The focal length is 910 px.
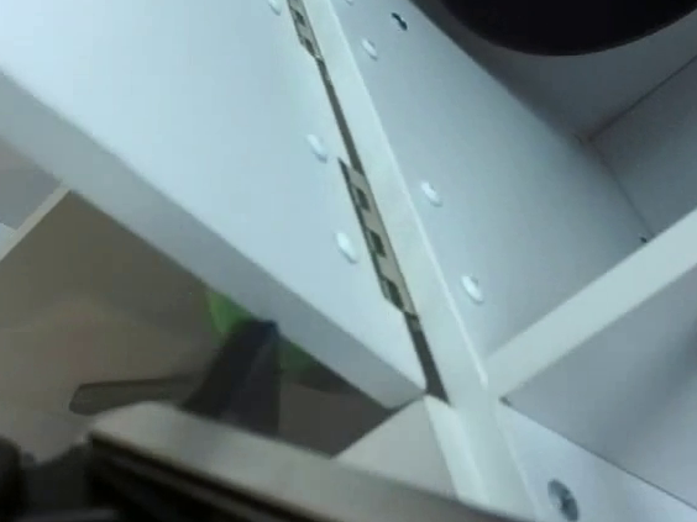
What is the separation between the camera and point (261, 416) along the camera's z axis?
13.9 cm

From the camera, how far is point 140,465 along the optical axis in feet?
0.363

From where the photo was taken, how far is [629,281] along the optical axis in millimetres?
171

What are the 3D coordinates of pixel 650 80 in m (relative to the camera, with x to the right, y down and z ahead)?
(0.168, -0.101, 0.502)

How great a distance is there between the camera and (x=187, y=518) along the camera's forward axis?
10.2 centimetres

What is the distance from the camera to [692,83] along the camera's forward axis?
49.2 cm

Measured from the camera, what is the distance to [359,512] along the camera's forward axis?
9.2 cm

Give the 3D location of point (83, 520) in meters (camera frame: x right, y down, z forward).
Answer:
(-0.032, 0.031, 0.111)

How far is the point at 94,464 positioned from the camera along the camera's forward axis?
118 mm

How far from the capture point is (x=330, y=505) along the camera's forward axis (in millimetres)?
93

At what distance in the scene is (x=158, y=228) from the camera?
143 mm
